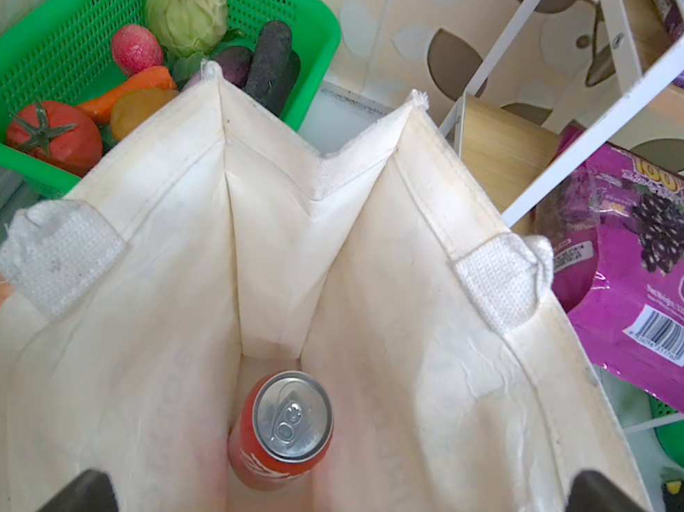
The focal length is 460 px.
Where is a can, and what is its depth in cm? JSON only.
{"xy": [286, 423], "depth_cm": 30.3}
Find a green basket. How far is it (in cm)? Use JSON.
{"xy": [47, 60], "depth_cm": 44.7}
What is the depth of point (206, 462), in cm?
33.9
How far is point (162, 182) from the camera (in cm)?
20.6
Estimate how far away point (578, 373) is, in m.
0.19
